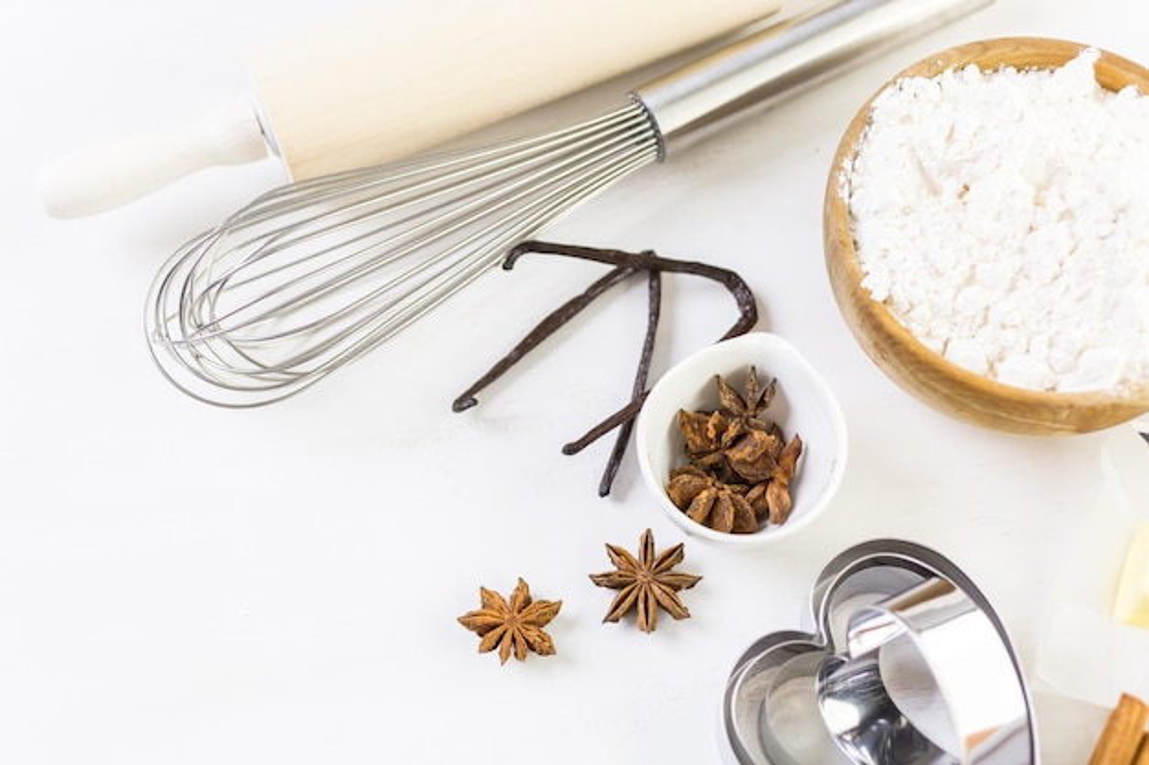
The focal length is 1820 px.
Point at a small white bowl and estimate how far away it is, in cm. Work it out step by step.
Position in the image: (786, 411)
Endpoints: (643, 406), (845, 446)
Size in pixels = √((845 - 643)² + (446 - 406)²) = 206 px
Physical size ≈ 6.1 cm
Distance from the camera = focal length · physical size / size in pixels = 1820 · 6.1 / 206 = 53.9 cm
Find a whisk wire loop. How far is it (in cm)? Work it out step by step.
Position in the image: (366, 257)
Endpoints: (153, 353), (652, 125)
Size in pixels = √((652 - 153)² + (353 - 125)²) = 549 px
Physical size ≈ 17.5 cm
Distance from the camera = focal length · physical size / size in pixels = 1820 · 17.5 / 549 = 58.0 cm
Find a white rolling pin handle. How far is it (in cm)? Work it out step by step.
Position in the image: (149, 162)
Endpoints: (41, 197), (261, 127)
Size in pixels = √((261 - 41)² + (197 - 127)²) = 231 px
Physical size ≈ 7.1 cm
Distance from the camera = focal length · physical size / size in pixels = 1820 · 7.1 / 231 = 55.9 cm
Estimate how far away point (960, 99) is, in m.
0.552
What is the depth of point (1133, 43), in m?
0.618
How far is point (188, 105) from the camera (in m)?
0.613
